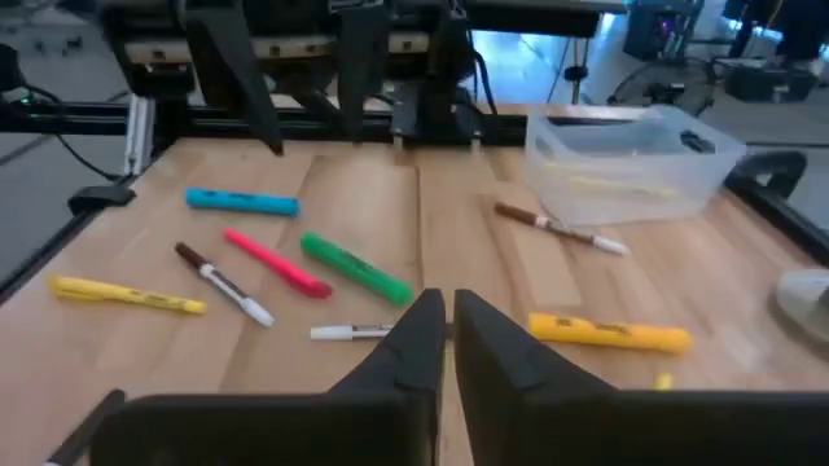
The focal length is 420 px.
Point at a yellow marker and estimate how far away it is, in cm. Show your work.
Position in the image: (79, 289)
Edge pixels: (50, 285), (203, 304)
Size in the image = sqrt((203 - 50)**2 + (304 - 285)**2) = 154 px
Actual size ~ 12.7 cm
Distance from the camera = focal length * actual size / size in the image = 420 * 12.7 / 154 = 34.6 cm
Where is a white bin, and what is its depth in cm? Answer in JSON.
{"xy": [637, 170], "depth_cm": 41.6}
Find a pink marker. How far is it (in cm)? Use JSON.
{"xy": [298, 277], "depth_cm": 34.9}
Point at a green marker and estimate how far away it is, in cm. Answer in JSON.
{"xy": [317, 246], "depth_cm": 37.7}
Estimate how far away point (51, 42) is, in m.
3.684
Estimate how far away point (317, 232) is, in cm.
41.6
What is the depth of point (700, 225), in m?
0.451
